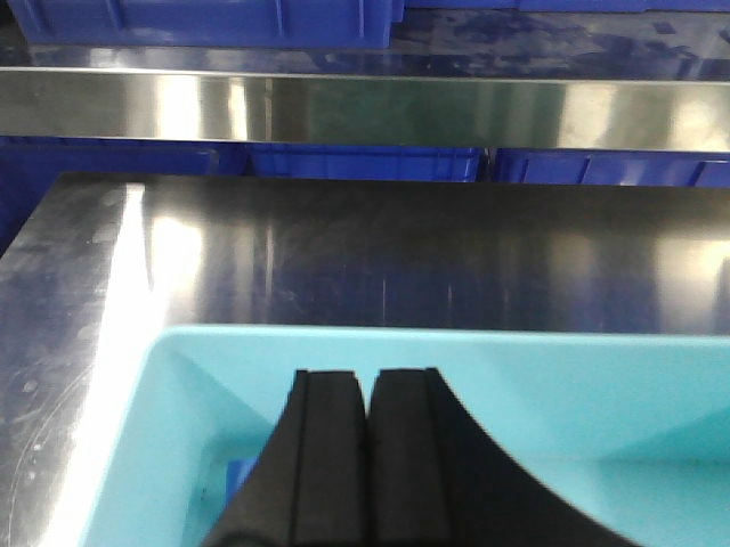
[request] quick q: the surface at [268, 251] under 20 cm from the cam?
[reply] no
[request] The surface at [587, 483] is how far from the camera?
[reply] 30.8 cm
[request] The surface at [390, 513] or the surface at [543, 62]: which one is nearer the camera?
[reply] the surface at [390, 513]
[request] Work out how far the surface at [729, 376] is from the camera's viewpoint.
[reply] 26.7 cm
